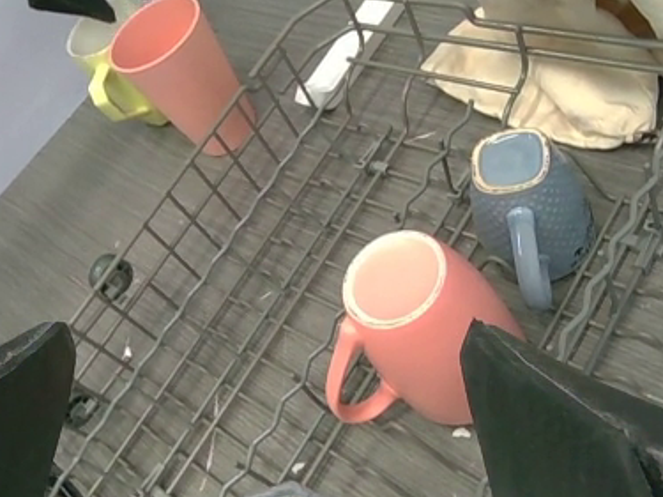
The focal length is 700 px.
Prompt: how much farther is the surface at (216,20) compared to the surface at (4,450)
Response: 655 mm

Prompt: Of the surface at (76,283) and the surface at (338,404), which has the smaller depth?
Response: the surface at (338,404)

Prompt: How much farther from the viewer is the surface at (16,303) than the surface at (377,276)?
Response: 282 mm

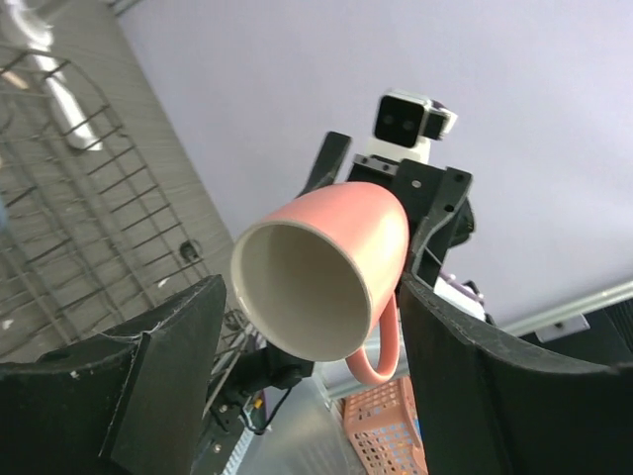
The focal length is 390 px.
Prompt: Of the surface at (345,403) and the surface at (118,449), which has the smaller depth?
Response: the surface at (118,449)

